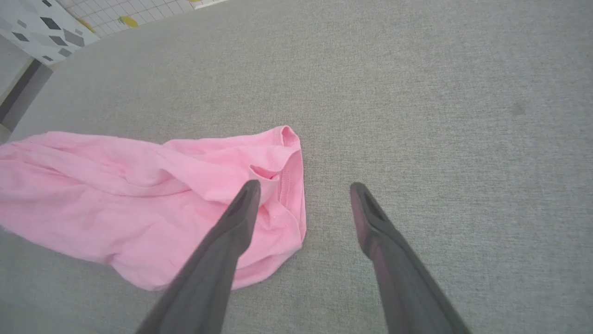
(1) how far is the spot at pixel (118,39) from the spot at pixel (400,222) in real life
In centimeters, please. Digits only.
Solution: 53.9
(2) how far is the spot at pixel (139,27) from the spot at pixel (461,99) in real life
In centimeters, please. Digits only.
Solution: 51.5
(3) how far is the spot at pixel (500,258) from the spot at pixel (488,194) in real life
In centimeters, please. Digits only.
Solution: 4.2
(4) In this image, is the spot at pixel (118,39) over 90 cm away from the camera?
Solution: No.
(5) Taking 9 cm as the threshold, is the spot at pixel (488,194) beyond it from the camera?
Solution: Yes.
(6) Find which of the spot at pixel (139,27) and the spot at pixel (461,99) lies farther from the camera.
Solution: spot at pixel (139,27)
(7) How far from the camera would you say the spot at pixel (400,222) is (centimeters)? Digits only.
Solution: 16.0
